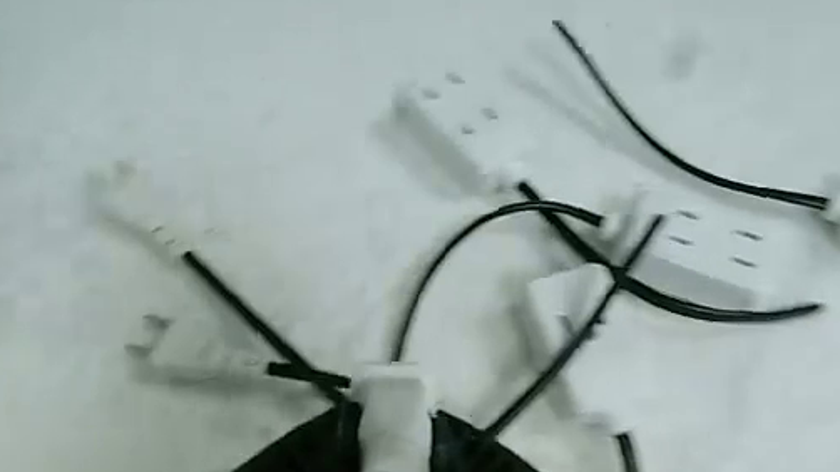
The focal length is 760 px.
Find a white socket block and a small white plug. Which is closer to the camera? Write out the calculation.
White socket block: at (457, 112), depth ≈ 29.4 cm
Small white plug: at (181, 350), depth ≈ 26.6 cm
Compare the depths: 26.6 < 29.4
Closer to the camera: small white plug
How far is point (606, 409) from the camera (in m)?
0.236
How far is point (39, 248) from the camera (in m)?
0.295
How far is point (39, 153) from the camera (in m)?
0.320
